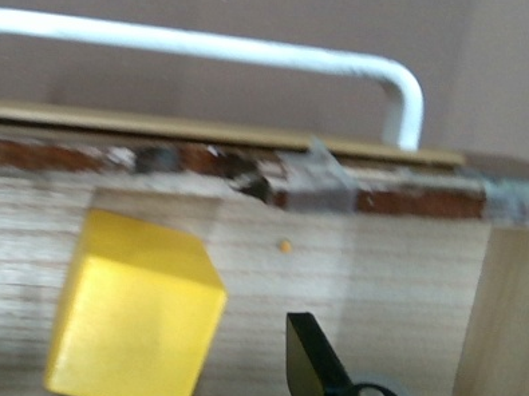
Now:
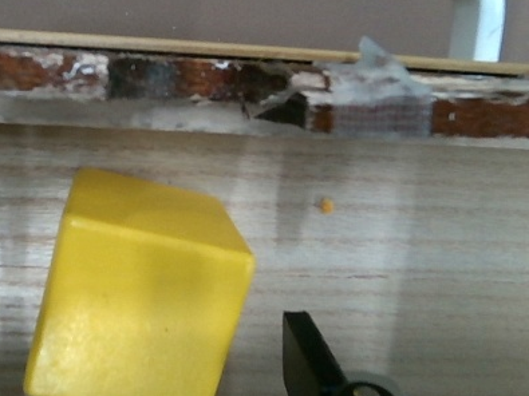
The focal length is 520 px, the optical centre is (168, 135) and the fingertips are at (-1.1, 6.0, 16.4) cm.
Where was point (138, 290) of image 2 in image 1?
[136, 313]
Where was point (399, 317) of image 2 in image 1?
[339, 338]
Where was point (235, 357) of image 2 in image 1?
[206, 366]
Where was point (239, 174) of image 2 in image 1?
[216, 218]
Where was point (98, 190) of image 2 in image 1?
[107, 231]
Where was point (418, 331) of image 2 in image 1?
[354, 350]
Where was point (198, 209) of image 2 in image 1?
[184, 248]
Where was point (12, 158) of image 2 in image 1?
[35, 198]
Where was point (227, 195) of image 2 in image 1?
[205, 235]
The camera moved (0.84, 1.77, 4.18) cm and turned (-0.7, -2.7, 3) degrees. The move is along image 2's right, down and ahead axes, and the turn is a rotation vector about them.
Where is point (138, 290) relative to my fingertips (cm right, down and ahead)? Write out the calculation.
Match in image 1: (136, 313)
Lens distortion: small
With the camera's turn undone = (136, 313) rotated by (0.7, 2.7, -3) degrees = (170, 306)
Parallax in x = 170 - 138 = 32 px
Pixels from centre = 170 - 168 = 2 px
Depth = (focal length * move right - pixels from centre * move ahead) / parallax = (520 * 0.84 - 2 * 4.18) / 32 = (436.8 - 8.36) / 32 = 428.44 / 32 = 13.4 cm
Right of the camera = (x - centre x) * depth / focal length = (138 - 168) * 13.4 / 520 = -0.8 cm
Down from the camera = (y - centre y) * depth / focal length = (290 - 135) * 13.4 / 520 = 4.0 cm
Offset = (right, down, depth) - fingertips = (-0.8, 4.0, 13.4) - (-1.1, 6.0, 16.4) = (0.3, -2.0, -3.0) cm
Is that point where the fingertips would close? no
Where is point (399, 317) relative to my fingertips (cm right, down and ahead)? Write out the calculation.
Match in image 1: (339, 338)
Lens distortion: small
With the camera's turn undone = (339, 338) rotated by (0.7, 2.7, -3) degrees = (376, 324)
Parallax in x = 376 - 399 = -23 px
Pixels from centre = 376 - 168 = 208 px
Depth = (focal length * move right - pixels from centre * move ahead) / parallax = (520 * 0.84 - 208 * 4.18) / (-23) = (436.8 - 869.44) / (-23) = -432.64 / (-23) = 18.8 cm
Right of the camera ~ 8.5 cm
Down from the camera ~ 6.7 cm
Offset = (right, down, depth) - fingertips = (8.5, 6.7, 18.8) - (-1.1, 6.0, 16.4) = (9.6, 0.7, 2.4) cm
Is that point where the fingertips would close? no
